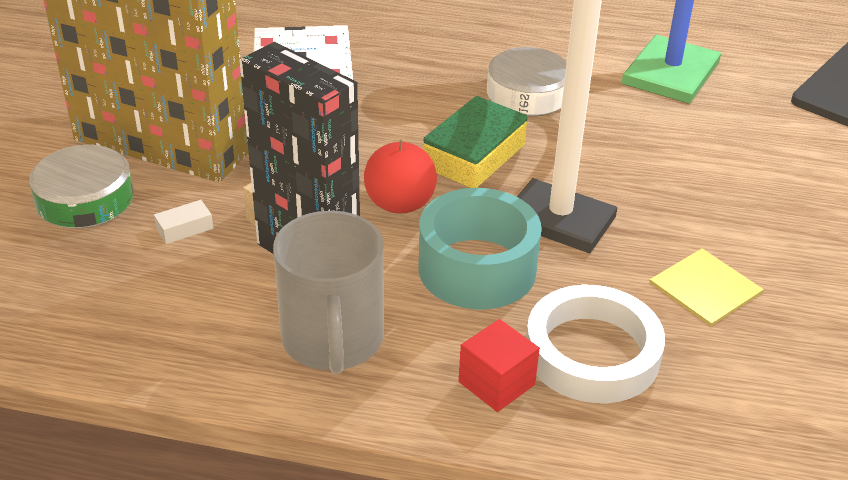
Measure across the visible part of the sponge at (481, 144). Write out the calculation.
Actual size ≈ 6.7 cm
Endpoints: (454, 113), (500, 165)
Size in pixels = √((500 − 454)² + (165 − 113)²) = 69 px
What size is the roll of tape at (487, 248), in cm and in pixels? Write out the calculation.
Actual size ≈ 9.5 cm
Endpoints: (419, 242), (538, 254)
Size in pixels = √((538 − 419)² + (254 − 242)²) = 120 px
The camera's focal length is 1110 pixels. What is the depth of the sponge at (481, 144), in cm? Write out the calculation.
Depth = focal length × actual size / size in pixels = 1110 × 6.7 / 69 = 107.8 cm
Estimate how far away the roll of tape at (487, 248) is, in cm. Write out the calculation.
Depth = focal length × actual size / size in pixels = 1110 × 9.5 / 120 = 87.9 cm
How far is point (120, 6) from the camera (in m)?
0.933
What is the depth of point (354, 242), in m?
0.851
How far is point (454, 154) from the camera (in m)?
1.003
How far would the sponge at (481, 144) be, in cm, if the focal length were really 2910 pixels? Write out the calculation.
Depth = focal length × actual size / size in pixels = 2910 × 6.7 / 69 = 282.6 cm
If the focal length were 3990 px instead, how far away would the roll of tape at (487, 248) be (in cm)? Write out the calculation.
Depth = focal length × actual size / size in pixels = 3990 × 9.5 / 120 = 315.9 cm
